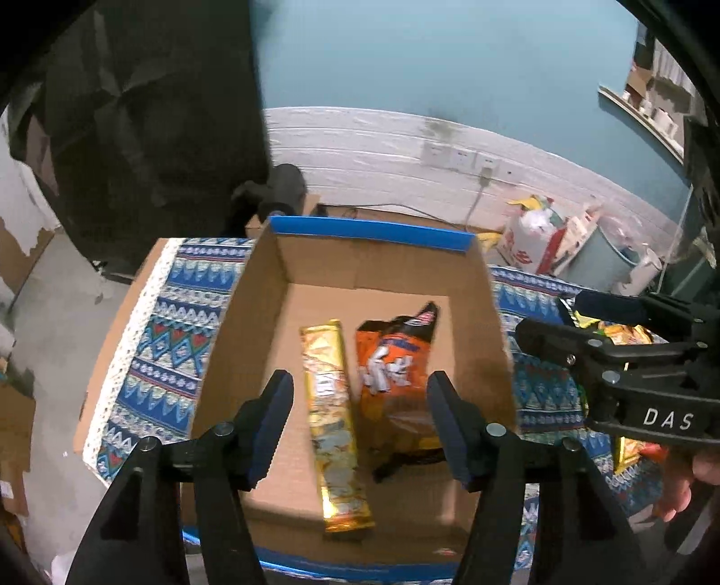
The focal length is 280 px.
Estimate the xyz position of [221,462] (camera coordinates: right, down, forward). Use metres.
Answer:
(-0.038, 0.044, 0.061)

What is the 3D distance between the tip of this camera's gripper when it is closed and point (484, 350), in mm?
151

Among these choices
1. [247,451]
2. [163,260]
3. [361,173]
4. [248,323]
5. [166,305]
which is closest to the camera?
[247,451]

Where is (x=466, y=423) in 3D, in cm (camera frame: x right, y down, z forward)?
(3.6, 4.0, 8.2)

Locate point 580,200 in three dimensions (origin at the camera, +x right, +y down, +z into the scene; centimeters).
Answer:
(81.9, -37.9, 72.1)

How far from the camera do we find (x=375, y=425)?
0.717 ft

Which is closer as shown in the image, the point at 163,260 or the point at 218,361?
the point at 218,361

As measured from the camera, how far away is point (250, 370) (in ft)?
0.84

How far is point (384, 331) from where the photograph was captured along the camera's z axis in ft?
0.86

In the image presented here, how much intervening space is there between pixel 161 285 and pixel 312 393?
0.30 m

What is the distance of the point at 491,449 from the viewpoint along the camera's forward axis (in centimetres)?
6.9

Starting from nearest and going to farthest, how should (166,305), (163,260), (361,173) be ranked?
(166,305) → (163,260) → (361,173)

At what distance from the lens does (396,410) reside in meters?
0.21

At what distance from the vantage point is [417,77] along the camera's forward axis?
1.810ft

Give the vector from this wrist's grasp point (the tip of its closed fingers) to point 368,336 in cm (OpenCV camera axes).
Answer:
(1.1, 0.2, 17.6)

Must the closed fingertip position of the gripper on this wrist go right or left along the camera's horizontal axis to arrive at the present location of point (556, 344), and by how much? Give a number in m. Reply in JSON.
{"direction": "right", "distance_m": 0.085}

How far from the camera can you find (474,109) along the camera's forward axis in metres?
0.59

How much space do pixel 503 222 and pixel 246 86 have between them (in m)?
0.96

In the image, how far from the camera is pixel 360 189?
0.90m

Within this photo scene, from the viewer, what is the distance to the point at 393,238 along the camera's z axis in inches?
11.15

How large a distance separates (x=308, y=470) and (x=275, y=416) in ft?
0.61

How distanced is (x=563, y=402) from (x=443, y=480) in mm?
196

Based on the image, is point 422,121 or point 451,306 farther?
point 422,121

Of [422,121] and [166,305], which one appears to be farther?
[422,121]

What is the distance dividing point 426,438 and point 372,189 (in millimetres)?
857

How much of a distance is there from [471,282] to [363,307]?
13.6cm

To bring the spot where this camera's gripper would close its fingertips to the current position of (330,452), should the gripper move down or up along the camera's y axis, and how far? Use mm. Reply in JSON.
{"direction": "down", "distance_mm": 97}
